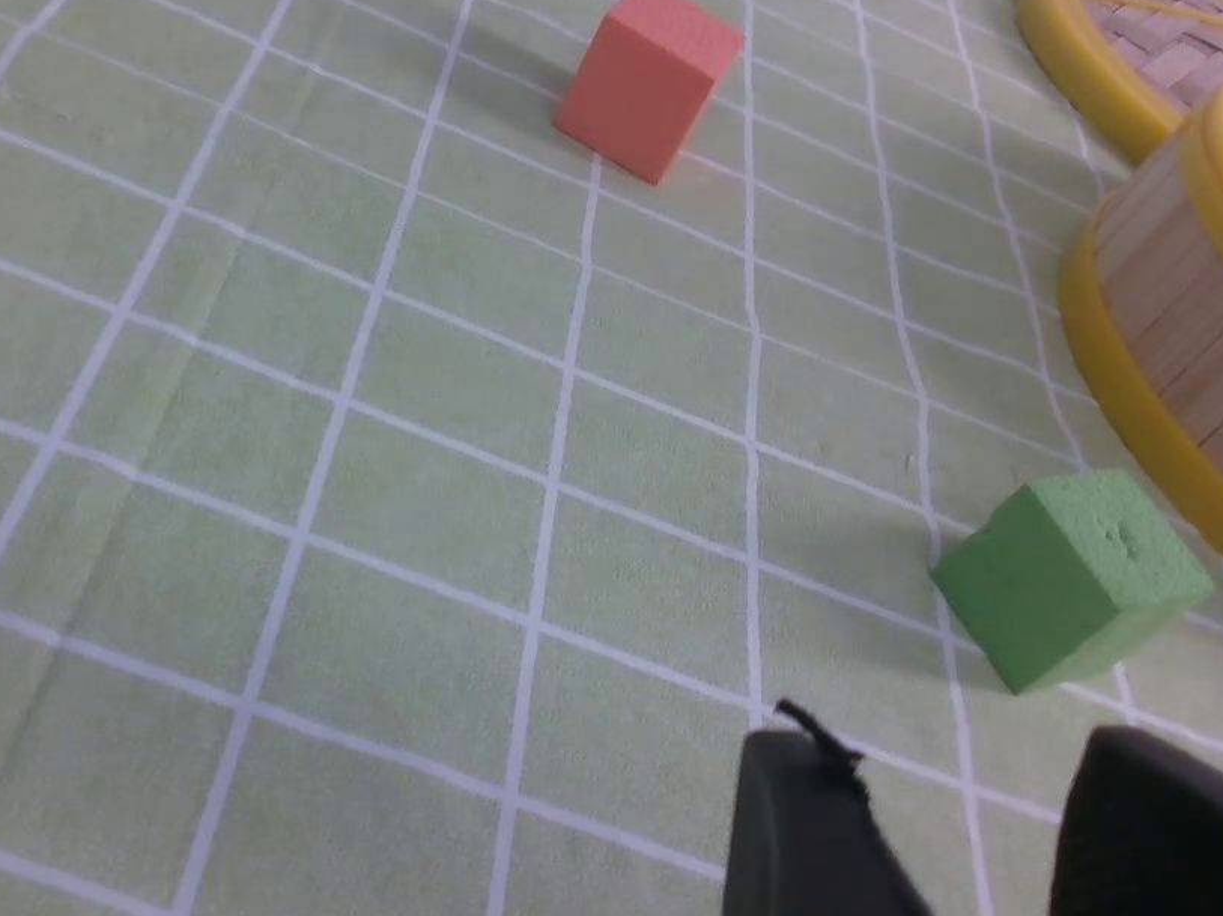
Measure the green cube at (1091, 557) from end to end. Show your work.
Actual span ≈ 5.0 cm
Endpoints: (976, 642), (1159, 509)
Span in pixels = √((1159 − 976)² + (642 − 509)²) = 226 px
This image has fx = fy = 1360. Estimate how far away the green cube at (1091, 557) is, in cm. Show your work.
Depth = focal length × actual span ÷ span in pixels = 1360 × 5.0 ÷ 226 = 30.1 cm
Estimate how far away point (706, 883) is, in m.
0.254
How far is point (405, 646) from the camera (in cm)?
26.4
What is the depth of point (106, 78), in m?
0.346
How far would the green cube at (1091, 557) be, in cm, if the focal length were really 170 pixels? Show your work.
Depth = focal length × actual span ÷ span in pixels = 170 × 5.0 ÷ 226 = 3.8 cm
